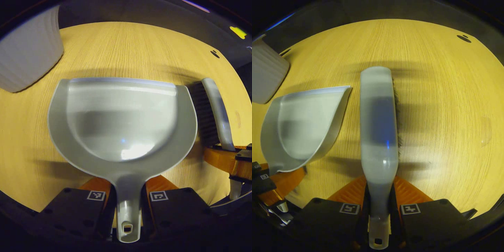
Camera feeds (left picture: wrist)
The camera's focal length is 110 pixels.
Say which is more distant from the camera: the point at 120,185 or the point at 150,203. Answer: the point at 120,185
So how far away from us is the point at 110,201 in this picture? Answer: 7.2 cm
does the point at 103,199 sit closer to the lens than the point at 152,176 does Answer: yes
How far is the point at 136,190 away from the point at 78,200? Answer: 6.0 cm
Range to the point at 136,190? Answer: 9.6 cm
